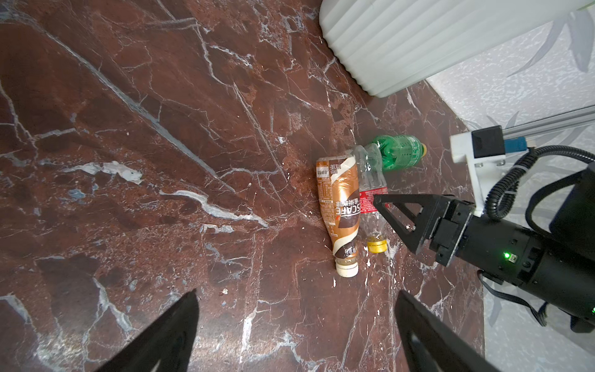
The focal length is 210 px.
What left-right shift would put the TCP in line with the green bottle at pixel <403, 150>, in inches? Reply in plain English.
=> 8 inches to the right.
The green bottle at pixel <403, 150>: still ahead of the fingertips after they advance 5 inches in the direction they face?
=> yes
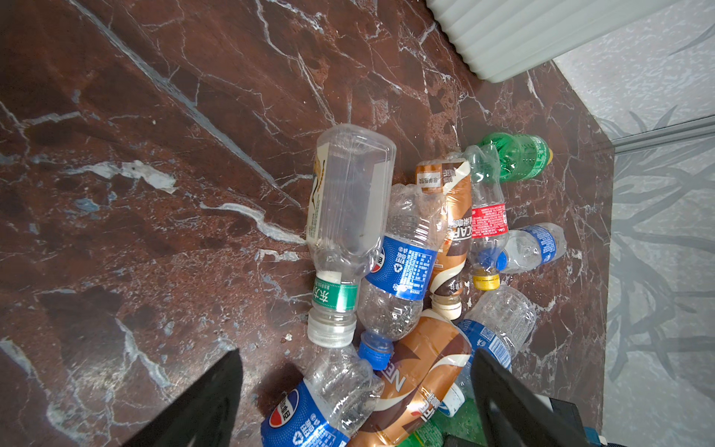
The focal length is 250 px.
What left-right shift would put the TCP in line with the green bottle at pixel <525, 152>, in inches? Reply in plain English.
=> 9 inches to the right.
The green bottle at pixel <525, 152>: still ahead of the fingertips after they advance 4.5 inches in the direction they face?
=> yes
